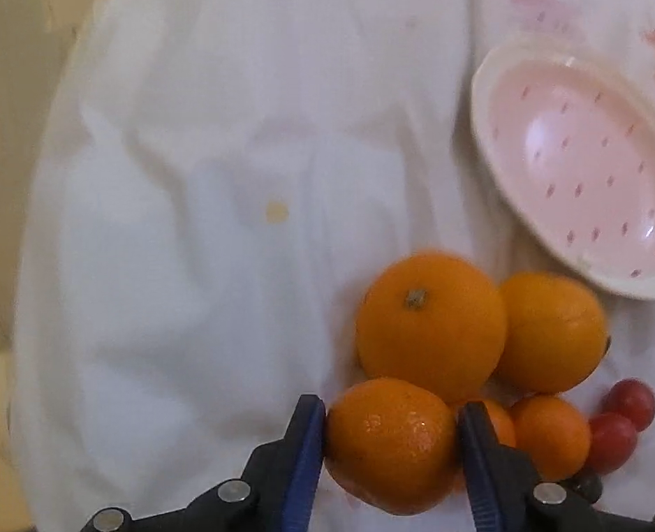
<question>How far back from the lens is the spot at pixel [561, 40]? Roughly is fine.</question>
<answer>11 in</answer>
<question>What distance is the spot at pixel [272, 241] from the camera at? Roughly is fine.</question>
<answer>7 in</answer>
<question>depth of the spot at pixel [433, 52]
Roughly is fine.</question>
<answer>10 in</answer>
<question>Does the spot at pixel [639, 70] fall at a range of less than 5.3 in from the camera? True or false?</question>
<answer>False</answer>
